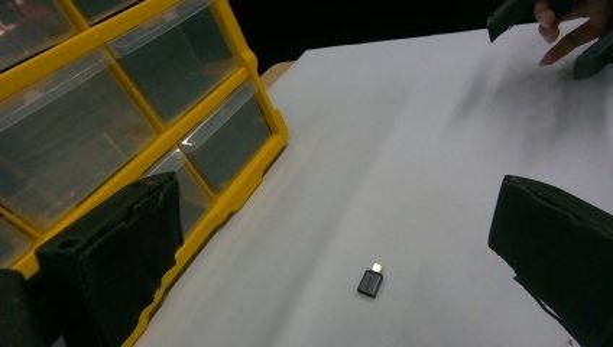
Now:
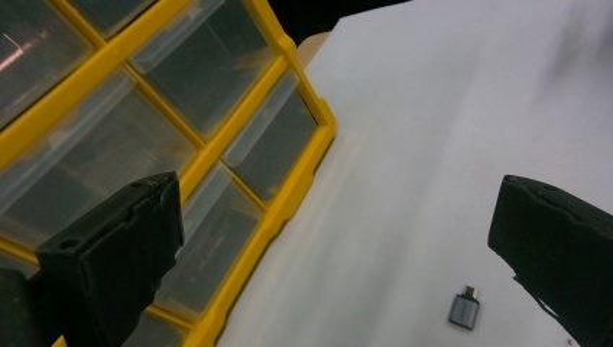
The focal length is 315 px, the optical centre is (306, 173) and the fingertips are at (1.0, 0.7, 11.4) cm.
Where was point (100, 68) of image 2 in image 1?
[80, 46]
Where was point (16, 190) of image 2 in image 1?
out of view
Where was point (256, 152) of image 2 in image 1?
[211, 146]
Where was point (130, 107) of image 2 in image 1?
[100, 85]
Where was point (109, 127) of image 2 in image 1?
[79, 98]
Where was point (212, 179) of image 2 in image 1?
[167, 160]
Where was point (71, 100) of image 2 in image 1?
[50, 68]
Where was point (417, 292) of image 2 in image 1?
[335, 270]
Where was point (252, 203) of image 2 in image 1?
[202, 191]
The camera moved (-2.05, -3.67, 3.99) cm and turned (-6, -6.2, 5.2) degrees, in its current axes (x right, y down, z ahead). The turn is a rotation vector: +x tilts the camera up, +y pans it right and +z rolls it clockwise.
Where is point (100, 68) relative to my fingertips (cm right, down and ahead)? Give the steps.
Same point in image 1: (80, 46)
Lens distortion: small
Corrected for the turn = (80, 46) rotated by (6, 6.2, -5.2) degrees = (108, 36)
Parallax in y = 36 - 68 = -32 px
Pixels from centre = 36 - 173 = -137 px
Depth = (focal length * move down - pixels from centre * move ahead) / parallax = (315 * (-3.67) - (-137) * 3.99) / (-32) = (-1156.05 - (-546.63)) / (-32) = -609.42 / (-32) = 19.0 cm
Right of the camera: about -12.6 cm
Down from the camera: about -6.4 cm
From the fingertips = (right, down, depth) - fingertips = (-12.6, -6.4, 19.0) - (1.0, 0.7, 11.4) = (-13.6, -7.1, 7.6) cm
Between the fingers? no
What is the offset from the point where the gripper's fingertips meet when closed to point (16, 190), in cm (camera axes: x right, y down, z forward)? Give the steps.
Same point in image 1: out of view, so can't triangulate
Estimated depth: about 16.6 cm
Right of the camera = (x - centre x) * depth / focal length = (16 - 306) * 16.6 / 315 = -15.3 cm
Down from the camera = (y - centre y) * depth / focal length = (190 - 173) * 16.6 / 315 = 0.9 cm
From the fingertips = (right, down, depth) - fingertips = (-15.3, 0.9, 16.6) - (1.0, 0.7, 11.4) = (-16.3, 0.2, 5.2) cm
Between the fingers? no
